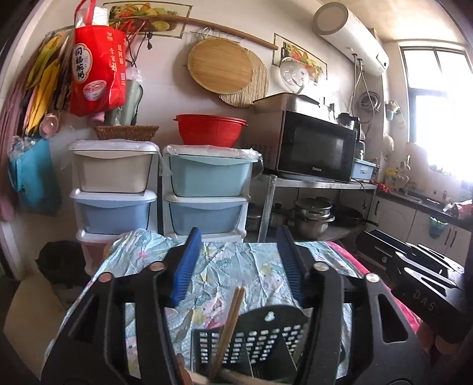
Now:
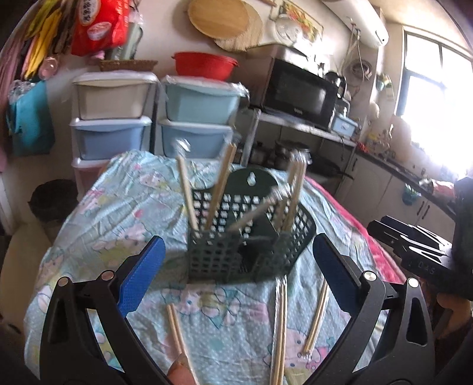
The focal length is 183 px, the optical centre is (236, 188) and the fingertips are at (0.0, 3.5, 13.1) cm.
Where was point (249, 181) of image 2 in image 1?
[266, 319]
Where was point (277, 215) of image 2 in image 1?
[300, 340]
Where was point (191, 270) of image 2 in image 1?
out of view
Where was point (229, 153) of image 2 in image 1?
[241, 295]
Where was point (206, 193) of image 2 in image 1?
[214, 333]
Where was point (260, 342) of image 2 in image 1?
out of view
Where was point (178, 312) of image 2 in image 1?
out of view
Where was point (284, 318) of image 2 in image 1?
out of view
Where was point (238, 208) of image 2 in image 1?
[253, 340]
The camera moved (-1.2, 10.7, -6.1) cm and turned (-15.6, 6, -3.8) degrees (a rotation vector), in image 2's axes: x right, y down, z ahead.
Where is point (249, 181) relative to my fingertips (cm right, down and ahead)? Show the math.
In image 1: (266, 319)
Lens distortion: too large to triangulate
Depth ≈ 26.2 cm
Right of the camera = (x - centre x) × depth / focal length = (249 - 236) × 26.2 / 183 = 1.9 cm
Down from the camera = (y - centre y) × depth / focal length = (181 - 188) × 26.2 / 183 = -1.0 cm
From the fingertips = (right, down, depth) - fingertips = (1.9, -1.0, 26.2) - (0.0, 3.5, 13.1) = (1.9, -4.5, 13.1) cm
Between the fingers? no
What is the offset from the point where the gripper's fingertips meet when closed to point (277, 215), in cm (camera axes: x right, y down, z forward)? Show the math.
In image 1: (300, 340)
Lens distortion: too large to triangulate
Depth ≈ 28.2 cm
Right of the camera ≈ 6.5 cm
Down from the camera ≈ 4.2 cm
From the fingertips = (right, down, depth) - fingertips = (6.5, 4.2, 28.2) - (0.0, 3.5, 13.1) = (6.5, 0.7, 15.1) cm
Between the fingers? no
